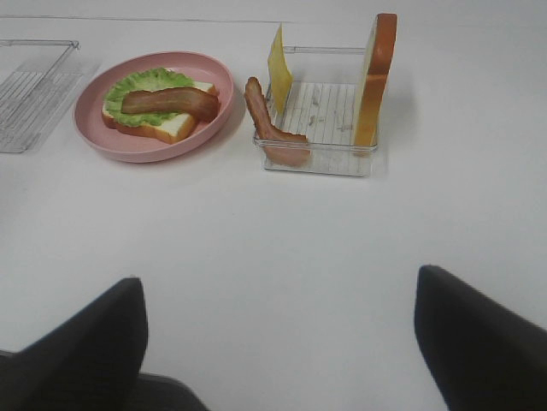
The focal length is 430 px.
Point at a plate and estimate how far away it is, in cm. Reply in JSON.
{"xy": [118, 145], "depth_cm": 52.8}
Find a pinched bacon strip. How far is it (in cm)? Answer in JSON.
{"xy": [191, 100], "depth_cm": 53.4}
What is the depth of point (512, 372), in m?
0.08
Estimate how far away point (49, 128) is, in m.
0.57
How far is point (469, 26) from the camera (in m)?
0.66
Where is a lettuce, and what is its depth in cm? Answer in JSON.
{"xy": [155, 79], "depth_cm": 58.1}
